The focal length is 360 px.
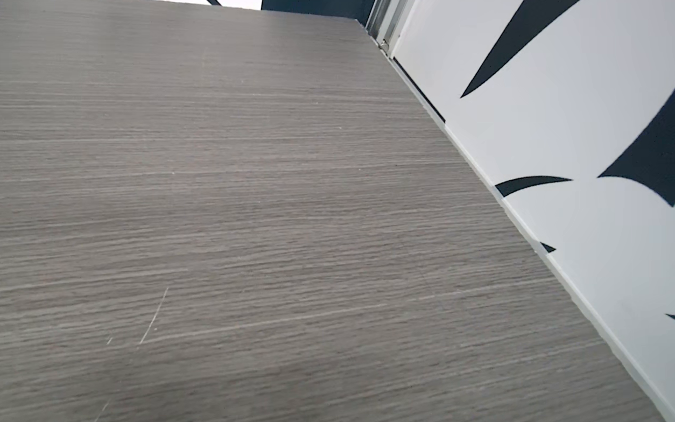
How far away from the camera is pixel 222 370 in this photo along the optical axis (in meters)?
0.144

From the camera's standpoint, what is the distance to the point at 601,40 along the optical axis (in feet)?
1.044

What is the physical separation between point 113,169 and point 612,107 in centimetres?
34.4

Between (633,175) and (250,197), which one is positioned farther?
(633,175)

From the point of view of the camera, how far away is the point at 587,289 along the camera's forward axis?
31.9cm

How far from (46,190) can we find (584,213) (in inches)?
14.68

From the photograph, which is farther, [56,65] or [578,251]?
[578,251]

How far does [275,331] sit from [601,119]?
0.287 metres

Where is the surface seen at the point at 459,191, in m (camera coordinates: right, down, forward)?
(0.087, -0.012, 0.302)

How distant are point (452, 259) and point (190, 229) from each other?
16.1cm

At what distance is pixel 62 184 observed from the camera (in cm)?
17.2

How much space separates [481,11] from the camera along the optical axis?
1.297ft

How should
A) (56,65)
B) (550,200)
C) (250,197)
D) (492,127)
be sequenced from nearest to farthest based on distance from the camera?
1. (250,197)
2. (56,65)
3. (550,200)
4. (492,127)

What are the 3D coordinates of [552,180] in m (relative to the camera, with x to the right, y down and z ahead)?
(0.168, -0.021, 0.344)

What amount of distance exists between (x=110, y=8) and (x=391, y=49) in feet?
1.038

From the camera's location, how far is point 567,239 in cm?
33.2

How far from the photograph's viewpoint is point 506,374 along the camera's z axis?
7.89 inches

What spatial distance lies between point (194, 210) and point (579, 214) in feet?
0.960

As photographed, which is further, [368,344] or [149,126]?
[149,126]

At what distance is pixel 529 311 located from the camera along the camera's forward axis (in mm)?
240

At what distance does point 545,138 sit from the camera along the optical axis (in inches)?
13.80

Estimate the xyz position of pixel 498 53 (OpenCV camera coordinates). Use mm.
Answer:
(139, -131, 383)

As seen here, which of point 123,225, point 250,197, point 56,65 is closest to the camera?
point 123,225
